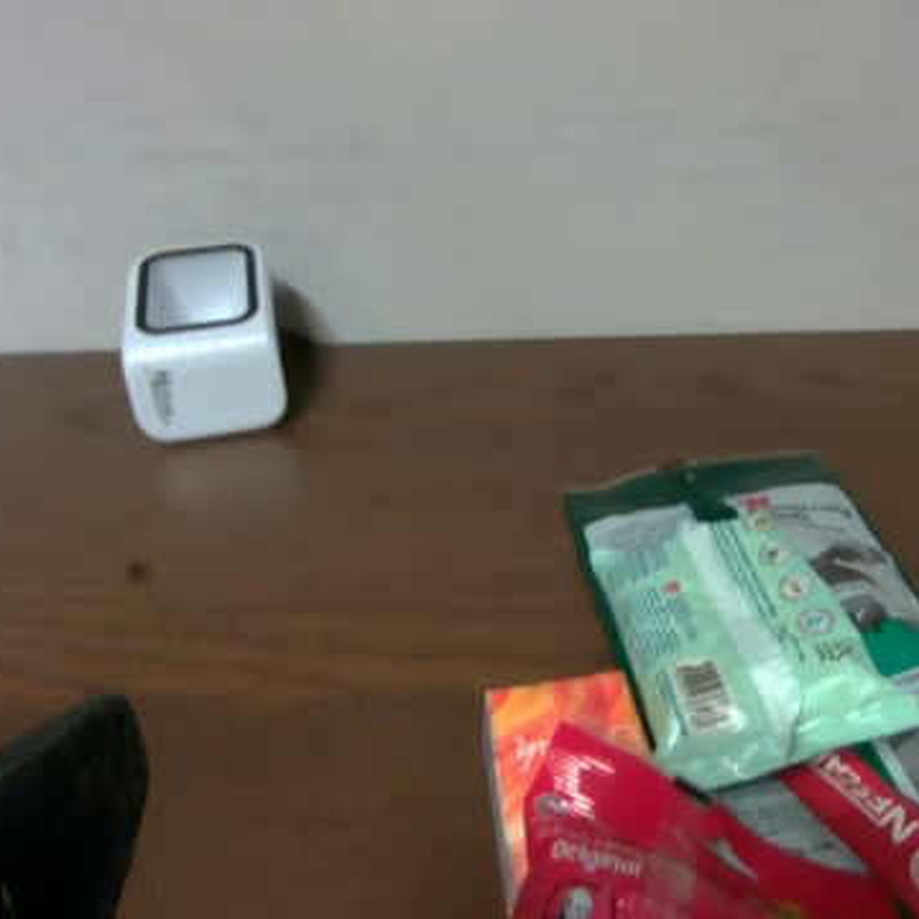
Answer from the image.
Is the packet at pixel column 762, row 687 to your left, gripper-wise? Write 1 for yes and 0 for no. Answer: 0
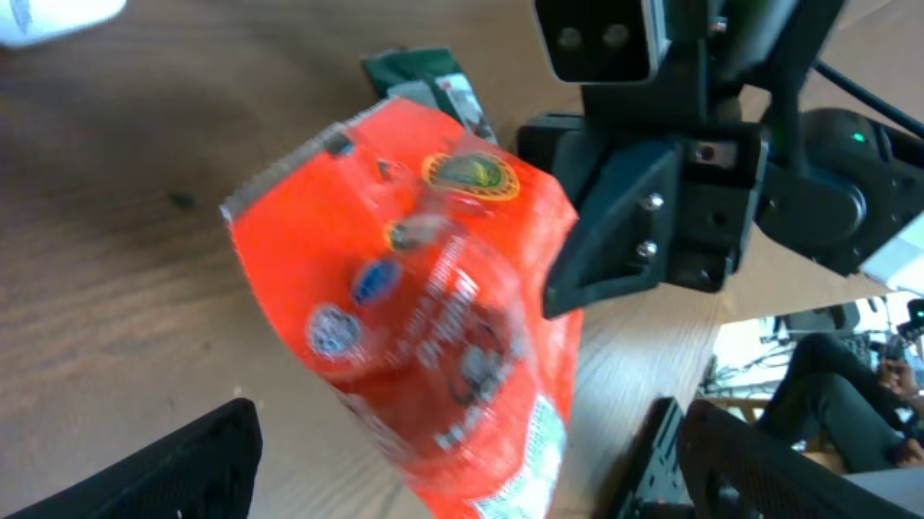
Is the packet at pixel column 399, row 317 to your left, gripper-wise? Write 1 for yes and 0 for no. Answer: 1
